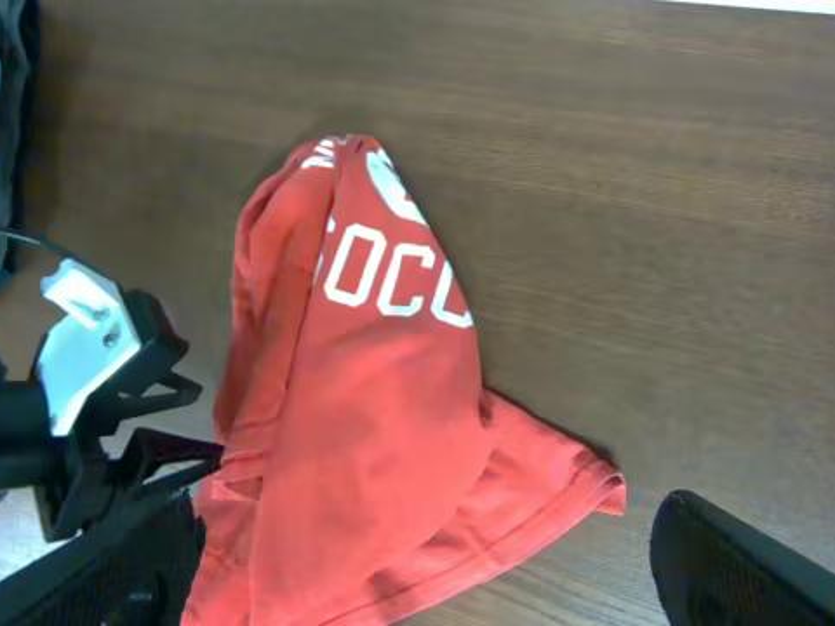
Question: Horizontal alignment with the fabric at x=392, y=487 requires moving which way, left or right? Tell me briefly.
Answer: To grasp the fabric at x=392, y=487, the jaws have to slide left.

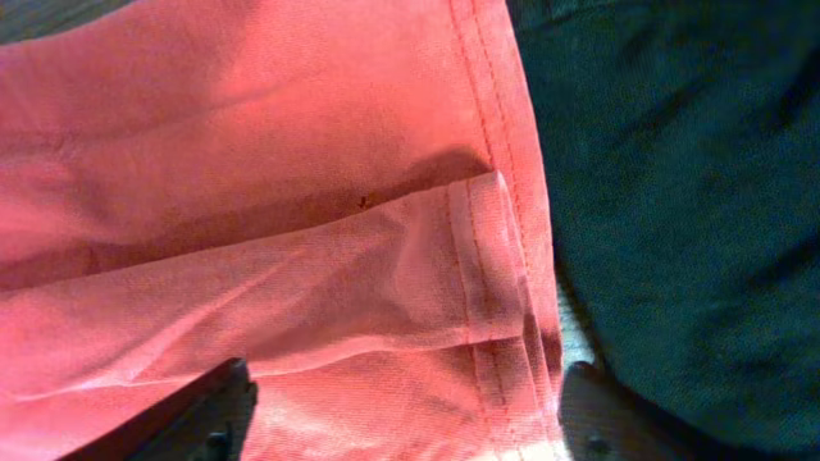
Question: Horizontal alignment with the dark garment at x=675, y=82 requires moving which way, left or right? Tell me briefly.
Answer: To grasp the dark garment at x=675, y=82, the jaws have to slide right.

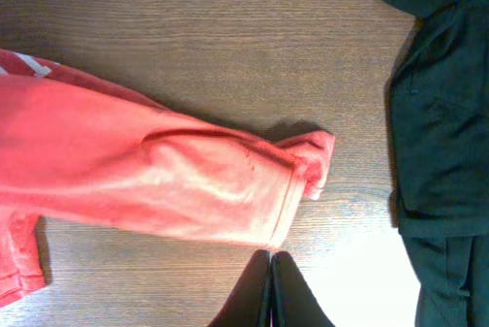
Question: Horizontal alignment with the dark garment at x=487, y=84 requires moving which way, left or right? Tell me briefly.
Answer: To grasp the dark garment at x=487, y=84, the jaws have to slide right.

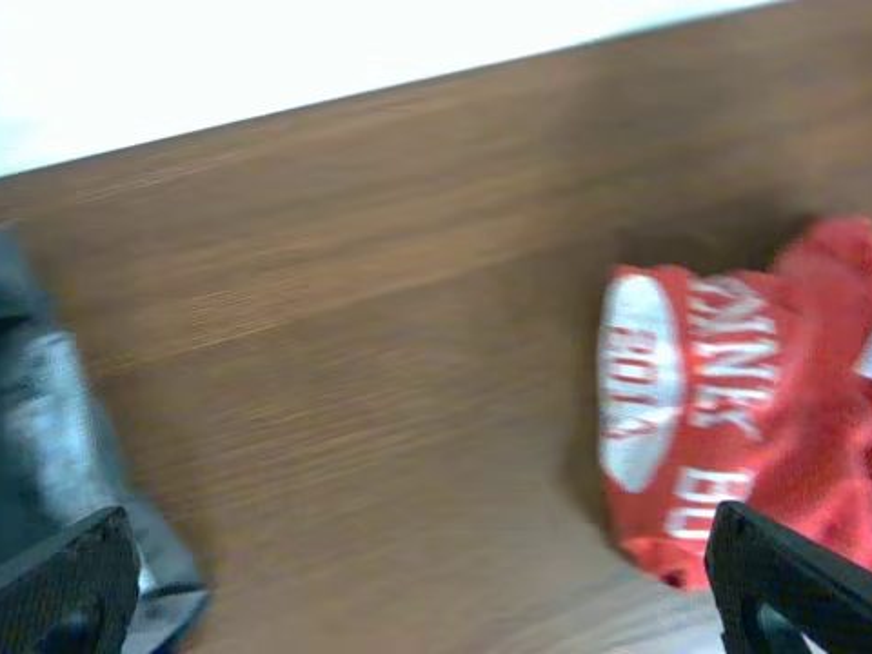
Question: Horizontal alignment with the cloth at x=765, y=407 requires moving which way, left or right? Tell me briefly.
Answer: To grasp the cloth at x=765, y=407, the jaws have to slide right.

